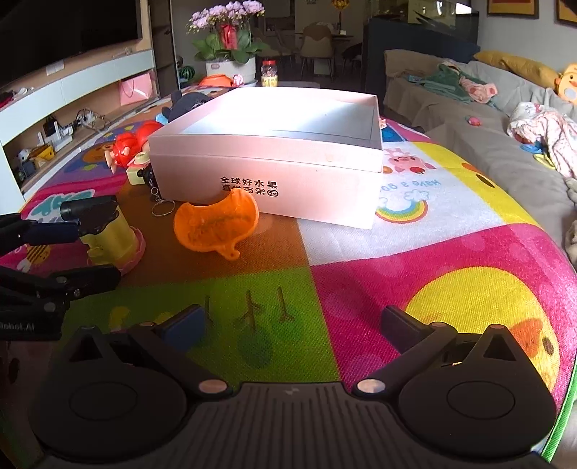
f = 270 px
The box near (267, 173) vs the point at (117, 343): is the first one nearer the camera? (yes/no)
No
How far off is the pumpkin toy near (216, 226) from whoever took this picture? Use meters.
0.19 m
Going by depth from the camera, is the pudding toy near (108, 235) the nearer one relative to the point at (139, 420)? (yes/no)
No
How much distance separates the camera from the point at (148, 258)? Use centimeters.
19 cm
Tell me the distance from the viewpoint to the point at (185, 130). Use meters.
0.24 m
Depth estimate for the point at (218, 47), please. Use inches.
40 in
